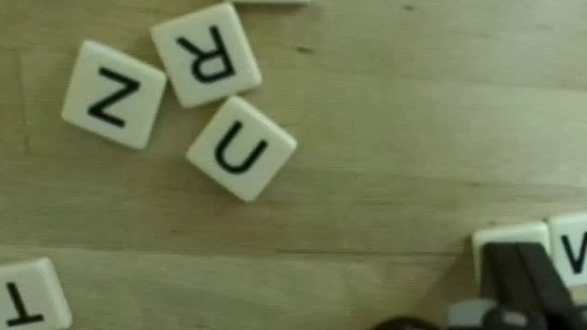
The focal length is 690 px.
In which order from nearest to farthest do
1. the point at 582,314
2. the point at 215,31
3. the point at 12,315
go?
the point at 582,314 < the point at 215,31 < the point at 12,315

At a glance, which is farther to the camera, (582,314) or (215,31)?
(215,31)

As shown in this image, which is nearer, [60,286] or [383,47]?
[383,47]

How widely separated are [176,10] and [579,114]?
9.4 cm

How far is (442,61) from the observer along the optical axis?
156 millimetres

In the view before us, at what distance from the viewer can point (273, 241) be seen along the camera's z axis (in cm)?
17.0

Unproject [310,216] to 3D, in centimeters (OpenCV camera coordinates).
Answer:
(0.4, 1.3, 16.8)

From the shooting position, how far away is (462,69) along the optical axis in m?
0.16

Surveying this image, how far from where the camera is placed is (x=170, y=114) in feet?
0.54

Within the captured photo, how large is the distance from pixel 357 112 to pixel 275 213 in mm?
32

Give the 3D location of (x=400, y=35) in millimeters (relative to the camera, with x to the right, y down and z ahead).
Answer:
(24, -29, 155)

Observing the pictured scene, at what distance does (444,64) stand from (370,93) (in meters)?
0.02

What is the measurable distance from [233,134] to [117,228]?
3.8cm

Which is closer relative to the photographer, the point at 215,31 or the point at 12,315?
the point at 215,31

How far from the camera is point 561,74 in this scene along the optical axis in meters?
0.15

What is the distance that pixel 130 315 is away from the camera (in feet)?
0.58

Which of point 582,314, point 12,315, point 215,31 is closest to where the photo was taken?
point 582,314

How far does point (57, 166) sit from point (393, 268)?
0.271 feet

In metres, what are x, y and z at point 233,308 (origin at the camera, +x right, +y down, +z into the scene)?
(-0.015, 0.036, 0.176)

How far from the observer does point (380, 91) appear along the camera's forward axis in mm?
158

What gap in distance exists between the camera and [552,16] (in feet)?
0.50

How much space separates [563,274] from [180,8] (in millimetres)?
110

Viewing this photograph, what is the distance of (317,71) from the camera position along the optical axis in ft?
0.52
